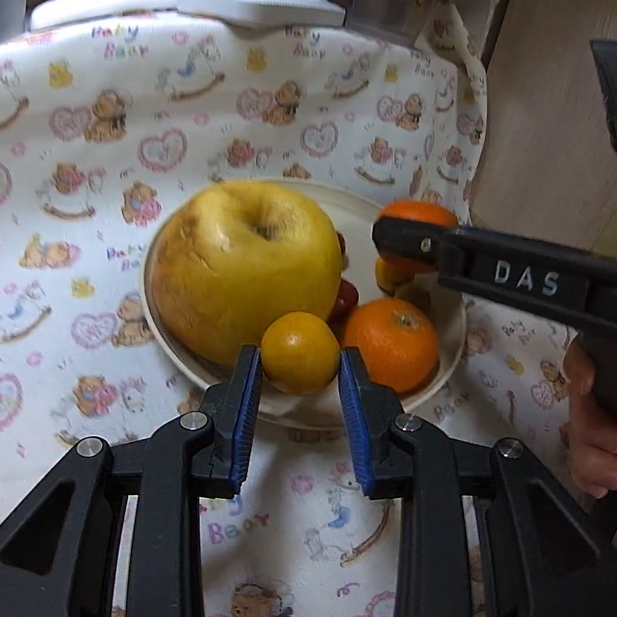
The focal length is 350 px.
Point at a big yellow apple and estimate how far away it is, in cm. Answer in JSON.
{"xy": [245, 254], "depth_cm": 12.9}
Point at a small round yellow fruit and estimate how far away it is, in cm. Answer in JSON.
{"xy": [299, 348], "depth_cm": 11.1}
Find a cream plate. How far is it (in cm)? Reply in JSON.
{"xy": [352, 213], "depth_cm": 27.3}
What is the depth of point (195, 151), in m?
0.240
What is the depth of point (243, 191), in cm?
14.8
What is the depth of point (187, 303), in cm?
13.2
